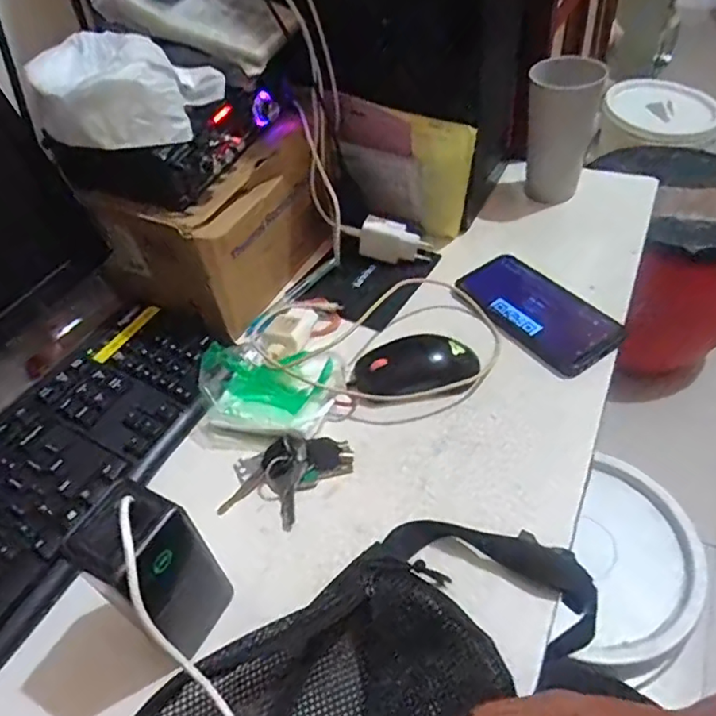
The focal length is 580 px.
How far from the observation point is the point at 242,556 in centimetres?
44.0

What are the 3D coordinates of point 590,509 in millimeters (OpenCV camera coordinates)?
(338, 219, 839)

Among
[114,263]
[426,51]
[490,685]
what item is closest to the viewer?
[490,685]

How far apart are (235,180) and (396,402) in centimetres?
25.7

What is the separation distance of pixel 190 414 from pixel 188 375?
41 millimetres

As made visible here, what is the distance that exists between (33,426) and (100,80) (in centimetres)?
28.7

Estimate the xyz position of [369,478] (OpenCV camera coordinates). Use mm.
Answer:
(9, 99, 474)

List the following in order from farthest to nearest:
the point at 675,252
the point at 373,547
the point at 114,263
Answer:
the point at 675,252, the point at 114,263, the point at 373,547

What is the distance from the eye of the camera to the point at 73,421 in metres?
0.50

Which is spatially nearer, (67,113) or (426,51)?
(67,113)

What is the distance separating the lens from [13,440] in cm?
48.6

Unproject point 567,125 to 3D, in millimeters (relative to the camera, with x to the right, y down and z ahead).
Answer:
(232, -258, 641)

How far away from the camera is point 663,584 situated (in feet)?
2.52

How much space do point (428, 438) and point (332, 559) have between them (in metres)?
0.13

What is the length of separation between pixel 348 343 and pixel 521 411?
185 millimetres

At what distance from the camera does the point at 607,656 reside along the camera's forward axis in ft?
2.34

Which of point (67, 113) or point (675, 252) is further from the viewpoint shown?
point (675, 252)

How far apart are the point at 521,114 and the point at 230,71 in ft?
1.18

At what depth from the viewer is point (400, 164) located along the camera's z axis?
618 millimetres

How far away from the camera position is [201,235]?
0.50m

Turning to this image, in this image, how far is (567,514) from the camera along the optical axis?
0.44 m

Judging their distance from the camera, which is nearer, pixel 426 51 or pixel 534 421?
pixel 534 421

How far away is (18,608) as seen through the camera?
415mm
